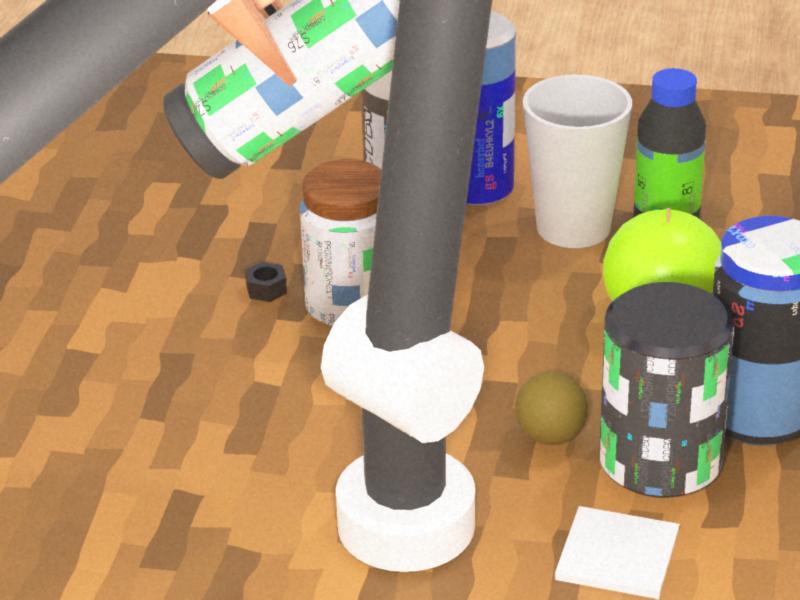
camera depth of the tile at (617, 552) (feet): 4.1
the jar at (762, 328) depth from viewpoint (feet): 4.2
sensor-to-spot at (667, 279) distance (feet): 4.5
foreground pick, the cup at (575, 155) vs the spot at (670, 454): spot at (670, 454)
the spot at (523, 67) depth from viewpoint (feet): 11.6
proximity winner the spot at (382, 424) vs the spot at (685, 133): spot at (382, 424)
